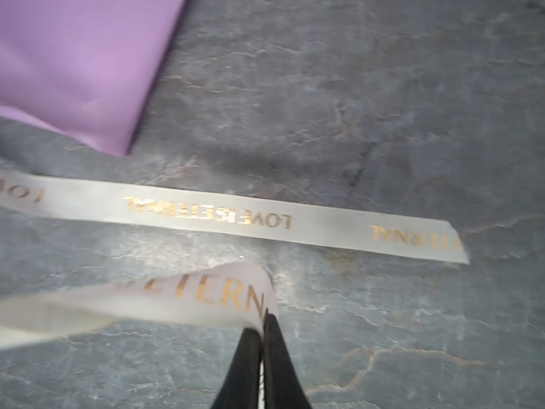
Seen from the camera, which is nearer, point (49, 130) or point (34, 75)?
point (34, 75)

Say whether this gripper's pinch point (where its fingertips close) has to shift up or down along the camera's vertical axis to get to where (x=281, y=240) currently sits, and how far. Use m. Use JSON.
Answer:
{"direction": "up", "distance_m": 0.025}

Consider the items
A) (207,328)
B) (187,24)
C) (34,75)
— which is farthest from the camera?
(207,328)

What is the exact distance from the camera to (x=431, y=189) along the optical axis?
15.6 centimetres

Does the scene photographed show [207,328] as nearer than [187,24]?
No

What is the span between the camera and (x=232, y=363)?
0.224ft

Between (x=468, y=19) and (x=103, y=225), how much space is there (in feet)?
0.861

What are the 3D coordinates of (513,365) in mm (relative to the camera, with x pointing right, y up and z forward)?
(171, -108, 177)

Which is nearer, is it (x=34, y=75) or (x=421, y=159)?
(x=34, y=75)

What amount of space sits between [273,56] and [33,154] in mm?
172

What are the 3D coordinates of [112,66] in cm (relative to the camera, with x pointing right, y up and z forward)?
(-8.6, 7.0, 11.7)

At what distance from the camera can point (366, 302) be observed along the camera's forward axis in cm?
16.8

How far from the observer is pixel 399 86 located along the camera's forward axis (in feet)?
0.475

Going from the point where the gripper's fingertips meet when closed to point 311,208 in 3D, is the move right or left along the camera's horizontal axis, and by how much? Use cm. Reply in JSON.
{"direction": "right", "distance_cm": 3.2}

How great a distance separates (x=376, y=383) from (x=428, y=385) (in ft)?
0.122

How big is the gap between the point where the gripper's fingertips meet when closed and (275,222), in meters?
0.071

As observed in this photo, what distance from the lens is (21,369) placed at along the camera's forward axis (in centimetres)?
17.2

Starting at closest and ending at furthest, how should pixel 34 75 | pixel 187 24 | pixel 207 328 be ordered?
pixel 34 75 < pixel 187 24 < pixel 207 328

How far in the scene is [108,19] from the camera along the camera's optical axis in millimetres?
113

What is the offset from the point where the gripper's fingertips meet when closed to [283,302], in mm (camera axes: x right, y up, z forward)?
(13, -17, 71)

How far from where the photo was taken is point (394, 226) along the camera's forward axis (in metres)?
0.159

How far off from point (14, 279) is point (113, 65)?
0.544ft

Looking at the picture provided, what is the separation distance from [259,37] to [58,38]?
4.21 inches

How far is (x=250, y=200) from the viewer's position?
15.4cm

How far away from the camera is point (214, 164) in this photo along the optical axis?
0.150 metres

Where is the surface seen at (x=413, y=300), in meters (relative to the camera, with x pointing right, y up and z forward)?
(0.098, -0.062, 0.168)

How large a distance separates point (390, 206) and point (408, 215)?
13 millimetres
